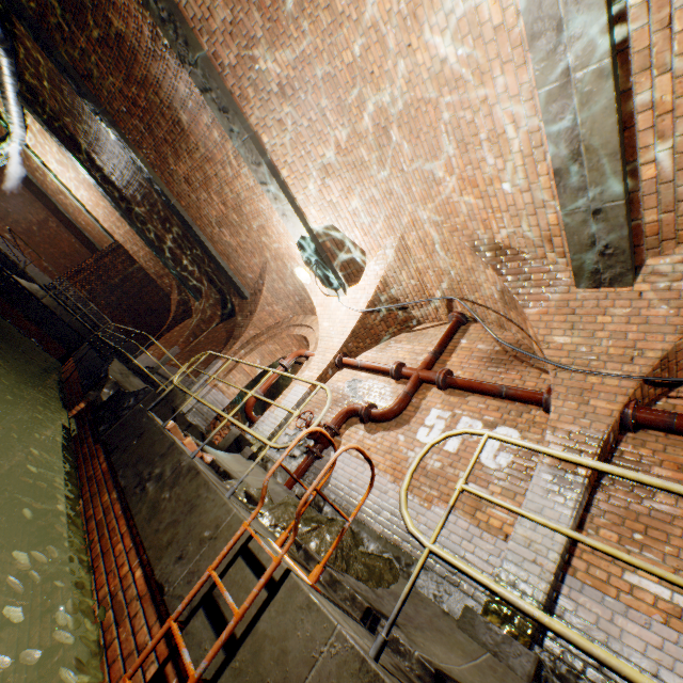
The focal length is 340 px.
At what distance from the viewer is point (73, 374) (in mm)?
11070

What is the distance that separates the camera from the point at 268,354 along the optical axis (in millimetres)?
11133

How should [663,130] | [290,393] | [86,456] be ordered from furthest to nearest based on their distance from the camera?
1. [290,393]
2. [86,456]
3. [663,130]

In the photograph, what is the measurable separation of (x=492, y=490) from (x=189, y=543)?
10.8 ft

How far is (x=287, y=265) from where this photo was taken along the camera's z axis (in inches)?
361

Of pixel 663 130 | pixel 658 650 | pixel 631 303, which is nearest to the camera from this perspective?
pixel 658 650

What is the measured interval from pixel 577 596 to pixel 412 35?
19.3ft

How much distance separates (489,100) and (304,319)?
7.45m

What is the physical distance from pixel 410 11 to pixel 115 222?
17.1 metres

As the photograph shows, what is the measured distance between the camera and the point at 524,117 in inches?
140

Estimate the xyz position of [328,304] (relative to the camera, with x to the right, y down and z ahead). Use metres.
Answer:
(-0.32, -0.89, 8.23)

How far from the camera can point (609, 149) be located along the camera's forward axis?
317 cm

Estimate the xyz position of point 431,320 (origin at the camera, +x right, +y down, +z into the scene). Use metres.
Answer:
(1.88, -0.43, 7.14)

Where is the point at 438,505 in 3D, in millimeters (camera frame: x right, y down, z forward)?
(1203, 2041, 4254)

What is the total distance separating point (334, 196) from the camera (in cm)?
622

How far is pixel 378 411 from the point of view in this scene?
18.8 feet

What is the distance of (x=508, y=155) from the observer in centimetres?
396

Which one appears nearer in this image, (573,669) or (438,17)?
(573,669)

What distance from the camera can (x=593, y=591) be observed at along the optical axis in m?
3.00

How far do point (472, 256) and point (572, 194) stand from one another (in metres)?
1.79

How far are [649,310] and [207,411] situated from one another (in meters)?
10.2

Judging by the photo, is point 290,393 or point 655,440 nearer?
point 655,440

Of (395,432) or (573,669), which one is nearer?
(573,669)
